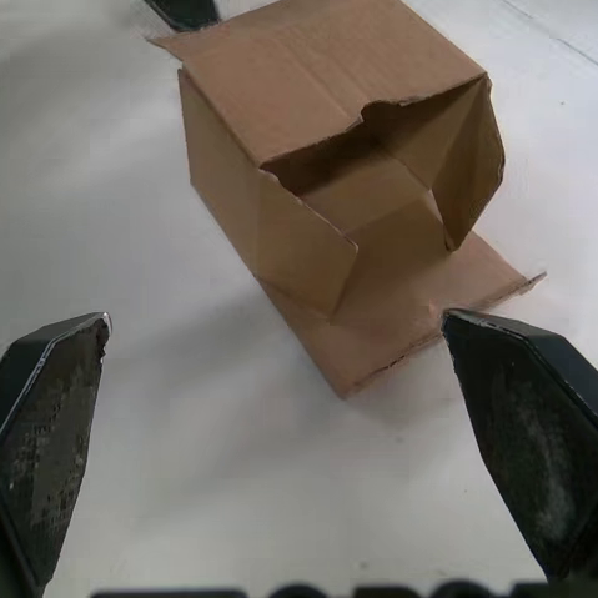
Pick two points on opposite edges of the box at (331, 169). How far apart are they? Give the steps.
Real span ≈ 12.1 cm
Opposite edges: (226, 233), (486, 76)
Span in the image = sqrt((486 - 226)^2 + (233 - 76)^2) = 304 px
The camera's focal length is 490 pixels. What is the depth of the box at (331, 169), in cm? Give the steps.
Depth = focal length * real span / span in the image = 490 * 12.1 / 304 = 19.5 cm
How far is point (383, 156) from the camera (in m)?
0.247
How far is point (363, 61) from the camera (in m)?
0.194
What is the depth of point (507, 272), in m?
0.213
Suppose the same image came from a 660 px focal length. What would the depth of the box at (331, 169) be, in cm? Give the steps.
Depth = focal length * real span / span in the image = 660 * 12.1 / 304 = 26.3 cm
